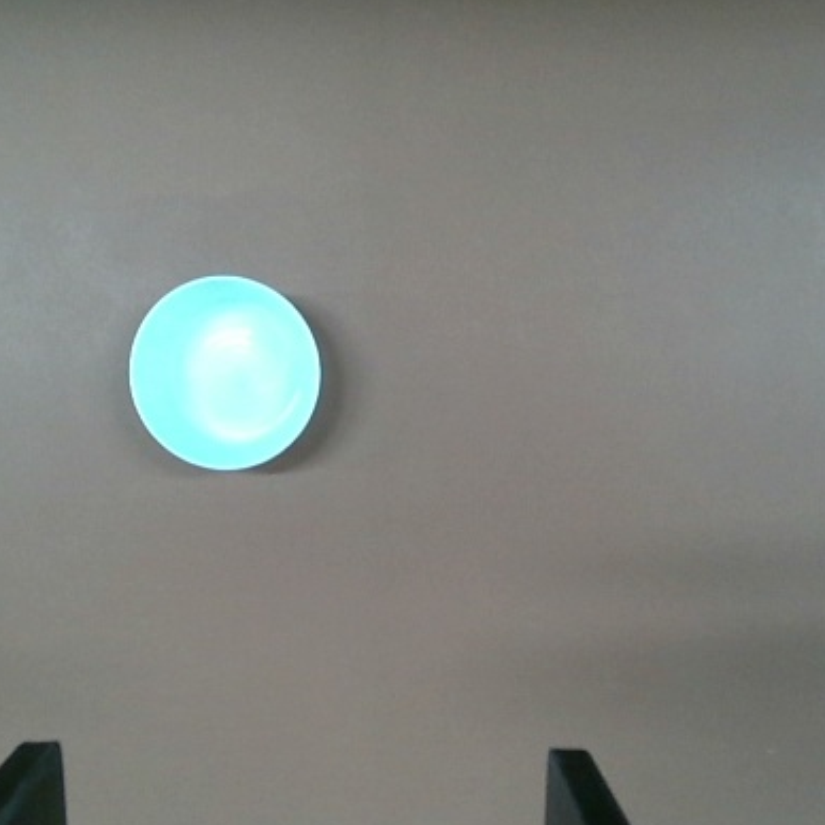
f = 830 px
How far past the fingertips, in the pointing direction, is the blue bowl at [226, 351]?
39.1 centimetres.

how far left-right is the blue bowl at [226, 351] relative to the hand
7.8 centimetres left.

